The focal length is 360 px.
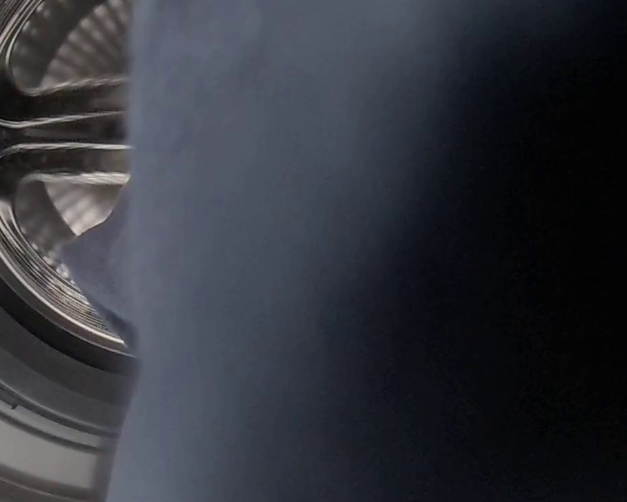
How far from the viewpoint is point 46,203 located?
0.367 meters

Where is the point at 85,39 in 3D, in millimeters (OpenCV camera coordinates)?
(-250, -236, 341)

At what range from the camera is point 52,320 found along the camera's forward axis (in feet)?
0.613

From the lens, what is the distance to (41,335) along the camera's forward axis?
0.577 ft

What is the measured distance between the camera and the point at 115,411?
0.160 meters

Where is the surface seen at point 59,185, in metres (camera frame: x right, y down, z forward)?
(-0.284, -0.082, 0.369)

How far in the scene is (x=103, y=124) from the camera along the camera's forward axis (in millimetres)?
362

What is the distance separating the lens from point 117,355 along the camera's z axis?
8.23 inches

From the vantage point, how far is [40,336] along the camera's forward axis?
175 mm

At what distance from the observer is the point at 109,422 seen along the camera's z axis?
6.15 inches

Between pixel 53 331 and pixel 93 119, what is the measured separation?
266 mm

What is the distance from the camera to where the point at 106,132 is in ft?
1.200

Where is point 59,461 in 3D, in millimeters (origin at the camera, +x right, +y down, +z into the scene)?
(-138, 102, 148)
